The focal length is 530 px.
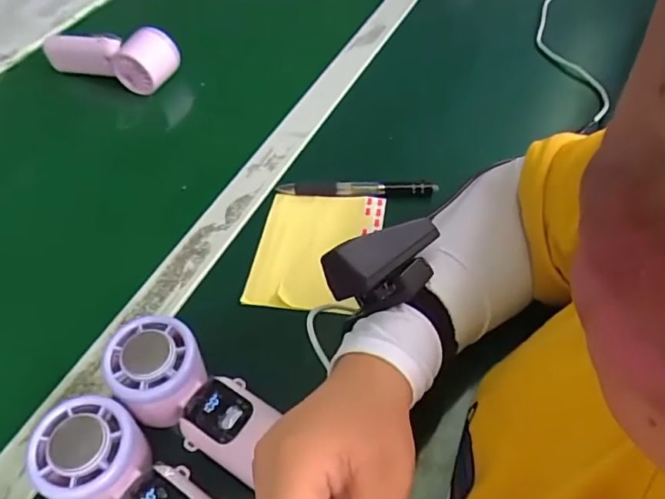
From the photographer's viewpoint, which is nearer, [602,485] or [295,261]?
[602,485]

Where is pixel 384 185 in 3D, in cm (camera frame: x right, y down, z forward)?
(4.5, -5.5, 46.6)

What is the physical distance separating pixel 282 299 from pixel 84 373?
0.493 ft

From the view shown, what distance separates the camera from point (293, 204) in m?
0.469

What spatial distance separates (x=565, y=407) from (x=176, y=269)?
30.7cm

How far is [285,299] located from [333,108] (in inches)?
9.74

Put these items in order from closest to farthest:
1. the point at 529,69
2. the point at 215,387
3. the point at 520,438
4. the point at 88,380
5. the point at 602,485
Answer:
1. the point at 602,485
2. the point at 520,438
3. the point at 215,387
4. the point at 88,380
5. the point at 529,69

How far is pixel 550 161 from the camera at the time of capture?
0.327 metres

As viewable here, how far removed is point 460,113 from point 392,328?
504 millimetres

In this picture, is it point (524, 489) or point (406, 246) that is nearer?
point (524, 489)

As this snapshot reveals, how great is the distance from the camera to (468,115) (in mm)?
716

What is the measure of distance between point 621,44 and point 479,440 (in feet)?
2.577

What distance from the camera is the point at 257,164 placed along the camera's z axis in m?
0.509

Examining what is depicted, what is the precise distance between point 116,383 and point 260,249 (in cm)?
16.4

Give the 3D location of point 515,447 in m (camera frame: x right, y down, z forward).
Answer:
(0.085, 0.092, 0.249)

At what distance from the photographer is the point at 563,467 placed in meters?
0.218

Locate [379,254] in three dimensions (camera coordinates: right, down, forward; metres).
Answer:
(0.025, 0.003, 0.290)

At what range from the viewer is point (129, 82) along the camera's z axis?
61.4 centimetres

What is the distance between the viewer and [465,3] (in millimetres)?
692

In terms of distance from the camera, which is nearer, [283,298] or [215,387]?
[215,387]

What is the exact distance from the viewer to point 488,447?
265 mm

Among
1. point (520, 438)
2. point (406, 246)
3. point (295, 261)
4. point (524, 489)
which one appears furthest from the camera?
point (295, 261)

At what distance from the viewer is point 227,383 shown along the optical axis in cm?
33.5
